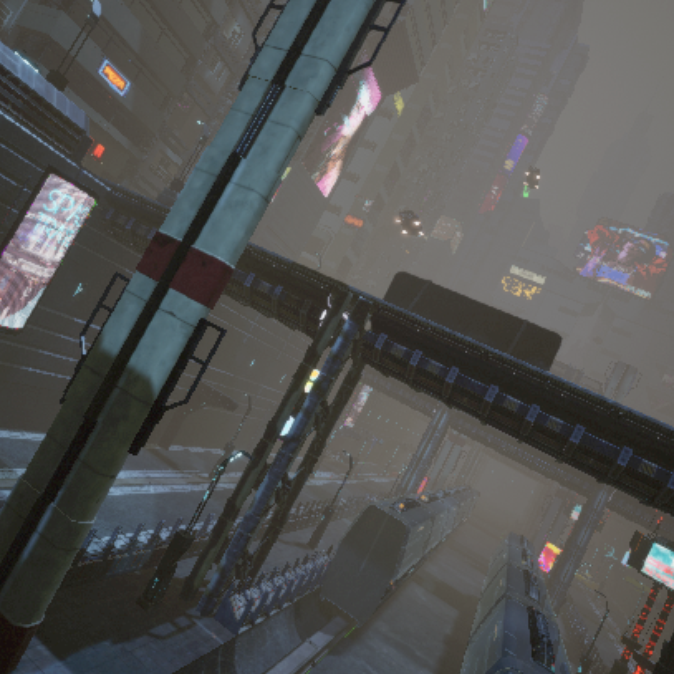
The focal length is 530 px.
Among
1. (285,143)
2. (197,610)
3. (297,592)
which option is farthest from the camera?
(297,592)

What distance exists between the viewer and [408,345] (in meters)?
18.2

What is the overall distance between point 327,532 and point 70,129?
27120 mm

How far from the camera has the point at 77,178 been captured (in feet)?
72.7

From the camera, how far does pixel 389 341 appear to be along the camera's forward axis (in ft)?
59.4

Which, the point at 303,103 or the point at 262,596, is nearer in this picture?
the point at 303,103

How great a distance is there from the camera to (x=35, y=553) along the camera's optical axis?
11658 millimetres

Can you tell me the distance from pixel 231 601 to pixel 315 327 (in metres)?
9.87

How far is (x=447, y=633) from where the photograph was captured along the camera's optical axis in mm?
31573

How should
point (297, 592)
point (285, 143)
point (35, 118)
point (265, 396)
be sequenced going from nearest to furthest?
point (285, 143) < point (35, 118) < point (297, 592) < point (265, 396)

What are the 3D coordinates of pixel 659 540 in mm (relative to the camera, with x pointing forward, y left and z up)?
(23601, -14345, -9042)

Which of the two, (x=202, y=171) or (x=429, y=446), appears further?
(x=429, y=446)

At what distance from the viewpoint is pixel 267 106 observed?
12778mm

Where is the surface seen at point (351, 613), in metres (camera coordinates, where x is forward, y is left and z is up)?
(23.60, -0.66, -12.26)

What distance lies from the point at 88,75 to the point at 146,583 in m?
28.1

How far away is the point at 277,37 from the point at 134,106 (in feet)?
81.8

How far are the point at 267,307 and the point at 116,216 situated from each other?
28.3 ft

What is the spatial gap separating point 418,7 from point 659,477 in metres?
56.6

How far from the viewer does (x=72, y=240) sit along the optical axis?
74.2 feet

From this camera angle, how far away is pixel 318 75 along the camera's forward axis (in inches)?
490

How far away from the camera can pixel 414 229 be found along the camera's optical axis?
160 ft

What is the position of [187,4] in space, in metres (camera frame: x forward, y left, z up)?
(34.56, 9.77, 21.82)

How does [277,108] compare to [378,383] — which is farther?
[378,383]
